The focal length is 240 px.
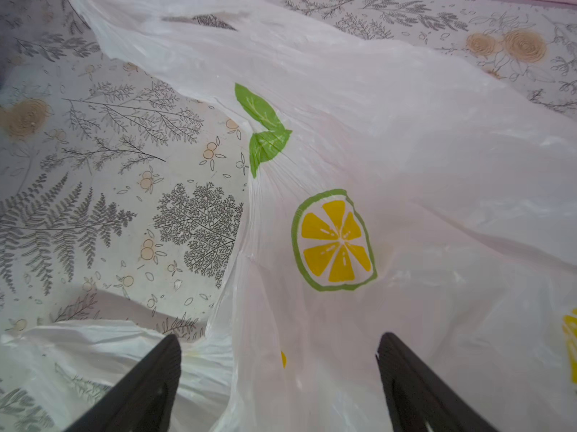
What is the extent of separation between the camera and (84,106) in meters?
0.236

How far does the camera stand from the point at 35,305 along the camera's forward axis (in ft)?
0.620

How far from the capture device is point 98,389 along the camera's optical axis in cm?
16.9

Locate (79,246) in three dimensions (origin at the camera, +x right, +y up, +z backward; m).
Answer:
(-0.179, -0.024, -0.201)

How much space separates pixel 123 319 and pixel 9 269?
112 mm

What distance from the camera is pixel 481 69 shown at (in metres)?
0.239

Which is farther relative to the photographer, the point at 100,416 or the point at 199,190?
the point at 199,190

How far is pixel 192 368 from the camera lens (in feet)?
0.537

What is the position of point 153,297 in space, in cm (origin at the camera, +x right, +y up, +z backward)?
(-10.7, -6.0, -19.0)

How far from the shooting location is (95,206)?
0.209 m

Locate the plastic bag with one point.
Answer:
[425,149]

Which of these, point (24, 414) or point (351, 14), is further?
point (351, 14)

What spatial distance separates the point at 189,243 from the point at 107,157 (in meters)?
0.116

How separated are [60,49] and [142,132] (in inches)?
5.98

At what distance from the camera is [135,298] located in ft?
0.622

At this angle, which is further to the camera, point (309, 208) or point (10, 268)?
point (10, 268)

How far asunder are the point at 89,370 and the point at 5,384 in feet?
0.235

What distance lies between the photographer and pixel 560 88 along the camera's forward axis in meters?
0.232
